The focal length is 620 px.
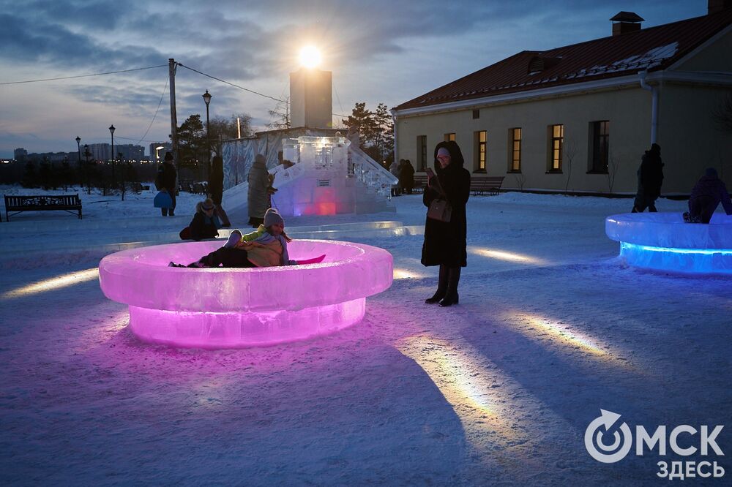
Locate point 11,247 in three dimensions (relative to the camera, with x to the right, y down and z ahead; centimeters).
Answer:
(-617, 7, 1080)

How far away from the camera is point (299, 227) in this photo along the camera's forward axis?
529 inches

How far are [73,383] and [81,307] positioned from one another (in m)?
2.57

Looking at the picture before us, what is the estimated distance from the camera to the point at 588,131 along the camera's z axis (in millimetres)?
24734

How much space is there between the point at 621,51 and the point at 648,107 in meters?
4.29

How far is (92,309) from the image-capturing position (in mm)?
6641

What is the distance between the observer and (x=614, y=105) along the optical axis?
77.2 ft

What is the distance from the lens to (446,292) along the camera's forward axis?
6750mm

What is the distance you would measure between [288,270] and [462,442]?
2.24 metres

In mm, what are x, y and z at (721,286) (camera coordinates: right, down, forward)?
(4326, 521, 7555)

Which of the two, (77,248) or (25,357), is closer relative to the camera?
(25,357)

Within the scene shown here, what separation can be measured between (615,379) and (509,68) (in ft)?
95.4

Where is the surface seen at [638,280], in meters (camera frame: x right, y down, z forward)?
(3.51, 0.48, 8.00)

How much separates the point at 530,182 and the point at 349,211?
494 inches

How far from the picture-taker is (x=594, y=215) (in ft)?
58.5

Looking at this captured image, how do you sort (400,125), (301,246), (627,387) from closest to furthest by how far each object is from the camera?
(627,387), (301,246), (400,125)

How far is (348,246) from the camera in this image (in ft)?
22.6

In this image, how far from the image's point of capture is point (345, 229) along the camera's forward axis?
13.6m

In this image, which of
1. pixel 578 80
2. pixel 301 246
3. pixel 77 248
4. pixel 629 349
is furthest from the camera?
pixel 578 80

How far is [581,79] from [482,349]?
21799 millimetres

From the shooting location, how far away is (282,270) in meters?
5.13

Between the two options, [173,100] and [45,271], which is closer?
[45,271]

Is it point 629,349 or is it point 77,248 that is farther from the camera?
point 77,248
